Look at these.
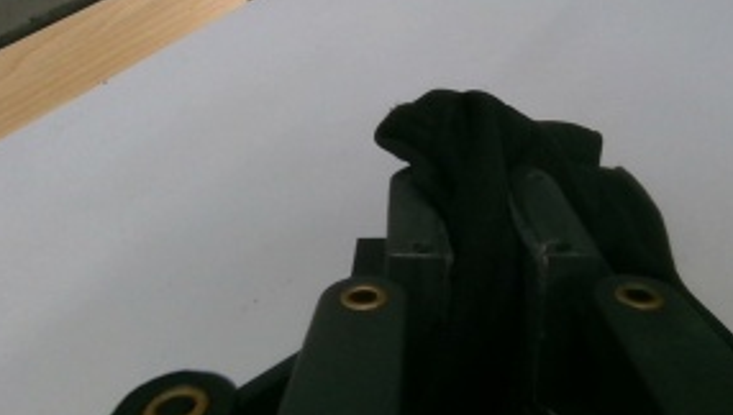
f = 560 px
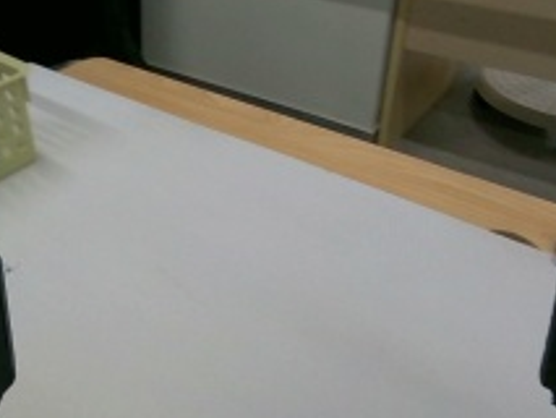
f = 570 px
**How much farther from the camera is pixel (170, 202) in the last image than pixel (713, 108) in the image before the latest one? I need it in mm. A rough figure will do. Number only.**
110

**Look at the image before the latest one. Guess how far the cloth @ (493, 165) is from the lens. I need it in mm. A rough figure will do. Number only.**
99

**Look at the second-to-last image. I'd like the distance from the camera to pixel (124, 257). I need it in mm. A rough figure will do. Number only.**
281

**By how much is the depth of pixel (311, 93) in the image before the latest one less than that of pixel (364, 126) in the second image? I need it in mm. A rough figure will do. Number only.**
1296

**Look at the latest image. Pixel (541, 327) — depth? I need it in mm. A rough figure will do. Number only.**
349

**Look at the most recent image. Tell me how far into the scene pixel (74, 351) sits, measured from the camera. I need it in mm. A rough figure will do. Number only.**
319

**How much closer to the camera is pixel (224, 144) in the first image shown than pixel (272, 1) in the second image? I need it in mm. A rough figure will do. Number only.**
1262

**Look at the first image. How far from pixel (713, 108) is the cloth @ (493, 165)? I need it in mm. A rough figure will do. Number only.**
311

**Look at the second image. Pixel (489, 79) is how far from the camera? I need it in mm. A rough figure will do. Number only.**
1843

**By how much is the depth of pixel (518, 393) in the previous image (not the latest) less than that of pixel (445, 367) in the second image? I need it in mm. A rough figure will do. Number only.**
238

